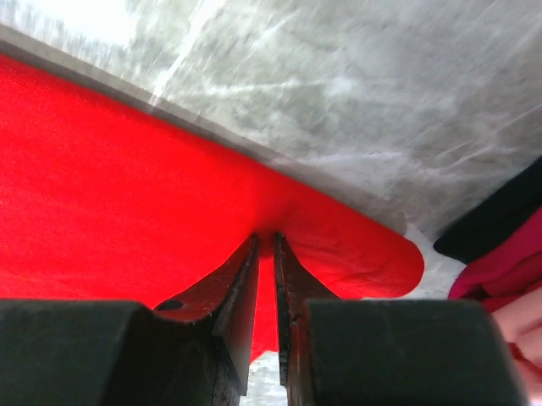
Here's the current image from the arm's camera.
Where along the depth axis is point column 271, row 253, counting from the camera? Close to 15 cm.
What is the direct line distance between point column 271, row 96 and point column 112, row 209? Just about 8 cm.
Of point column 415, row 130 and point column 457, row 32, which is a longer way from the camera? My answer is point column 415, row 130.
